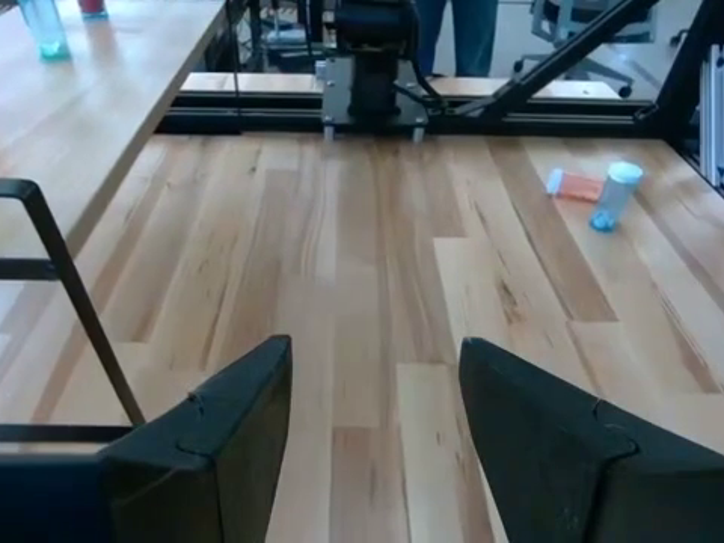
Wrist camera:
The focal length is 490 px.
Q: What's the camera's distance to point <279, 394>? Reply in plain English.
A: Point <279, 394> sits 8.8 centimeters from the camera.
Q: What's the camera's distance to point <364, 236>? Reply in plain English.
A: Point <364, 236> sits 44.7 centimeters from the camera.
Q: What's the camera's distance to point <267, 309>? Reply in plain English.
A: Point <267, 309> sits 37.4 centimeters from the camera.
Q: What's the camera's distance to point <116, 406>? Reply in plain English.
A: Point <116, 406> sits 30.5 centimeters from the camera.
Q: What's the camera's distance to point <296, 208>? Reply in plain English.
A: Point <296, 208> sits 47.3 centimeters from the camera.
